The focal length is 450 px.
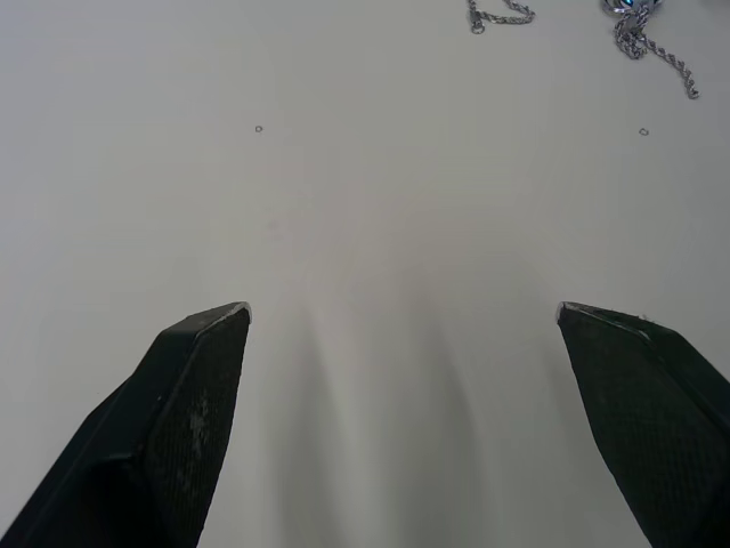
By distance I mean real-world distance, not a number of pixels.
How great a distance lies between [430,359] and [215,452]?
0.087m

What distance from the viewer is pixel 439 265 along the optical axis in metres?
0.158

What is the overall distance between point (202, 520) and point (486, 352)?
0.333ft

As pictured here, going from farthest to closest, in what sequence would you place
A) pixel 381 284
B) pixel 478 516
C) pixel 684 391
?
pixel 381 284 → pixel 478 516 → pixel 684 391

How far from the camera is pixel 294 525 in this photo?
131 mm

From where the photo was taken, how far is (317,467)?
138 mm

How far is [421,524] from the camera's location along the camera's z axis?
131mm

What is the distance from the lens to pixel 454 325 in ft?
0.494

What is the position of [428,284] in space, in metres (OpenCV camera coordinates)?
(0.022, 0.004, 0.156)

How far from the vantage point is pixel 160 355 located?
0.222ft

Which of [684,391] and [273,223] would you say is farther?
[273,223]

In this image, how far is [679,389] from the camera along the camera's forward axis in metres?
0.063

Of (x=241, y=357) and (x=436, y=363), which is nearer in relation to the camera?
(x=241, y=357)

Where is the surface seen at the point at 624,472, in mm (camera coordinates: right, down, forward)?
(45, 34, 76)

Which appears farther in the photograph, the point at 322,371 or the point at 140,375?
the point at 322,371

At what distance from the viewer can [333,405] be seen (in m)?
0.144

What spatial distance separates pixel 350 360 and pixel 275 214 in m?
0.063

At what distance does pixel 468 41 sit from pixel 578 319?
159mm

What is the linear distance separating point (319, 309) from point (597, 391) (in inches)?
3.66

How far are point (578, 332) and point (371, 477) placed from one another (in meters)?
0.079

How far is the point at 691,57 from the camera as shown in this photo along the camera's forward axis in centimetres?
19.1

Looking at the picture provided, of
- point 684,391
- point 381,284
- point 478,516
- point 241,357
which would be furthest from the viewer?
point 381,284

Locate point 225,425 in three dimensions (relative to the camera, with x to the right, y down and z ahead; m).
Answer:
(-0.025, 0.028, 0.081)
